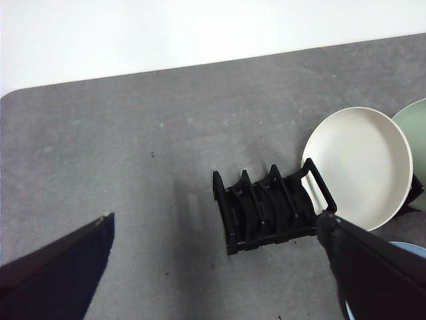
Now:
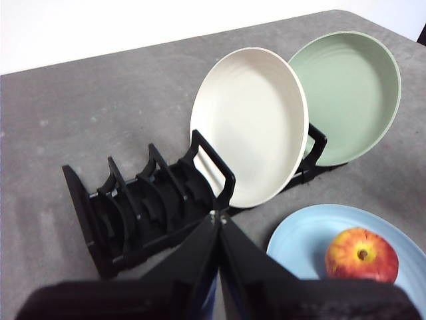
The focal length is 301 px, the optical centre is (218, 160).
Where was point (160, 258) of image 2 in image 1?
[267, 248]
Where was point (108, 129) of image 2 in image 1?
[236, 134]
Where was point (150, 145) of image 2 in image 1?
[273, 165]
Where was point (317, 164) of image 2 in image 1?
[409, 205]
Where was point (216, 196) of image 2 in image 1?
[317, 214]
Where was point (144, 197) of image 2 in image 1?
[260, 200]
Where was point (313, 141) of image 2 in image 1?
[410, 186]
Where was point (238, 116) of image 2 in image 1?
[348, 155]
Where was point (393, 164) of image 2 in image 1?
out of view
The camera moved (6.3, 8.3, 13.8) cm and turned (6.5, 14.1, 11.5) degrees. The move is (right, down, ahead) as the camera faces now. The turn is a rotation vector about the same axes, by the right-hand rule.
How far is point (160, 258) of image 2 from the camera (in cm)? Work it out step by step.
Same point in image 1: (267, 248)
Lens distortion: small
Corrected for the turn = (267, 248) rotated by (-6.5, -14.1, -11.5) degrees = (214, 280)
Disparity in x = 214 - 160 = 54 px
Pixels from centre = 214 - 218 = -4 px
Depth = (focal length * move right - pixels from centre * move ahead) / disparity = (301 * 6.3 - (-4) * 13.8) / 54 = (1896.3 - (-55.2)) / 54 = 1951.5 / 54 = 36.1 cm
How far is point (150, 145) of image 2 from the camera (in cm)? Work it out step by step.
Same point in image 1: (273, 165)
Lens distortion: small
Corrected for the turn = (273, 165) rotated by (-6.5, -14.1, -11.5) degrees = (202, 195)
Disparity in x = 202 - 150 = 52 px
Pixels from centre = 202 - 218 = -16 px
Depth = (focal length * move right - pixels from centre * move ahead) / disparity = (301 * 6.3 - (-16) * 13.8) / 52 = (1896.3 - (-220.8)) / 52 = 2117.1 / 52 = 40.7 cm
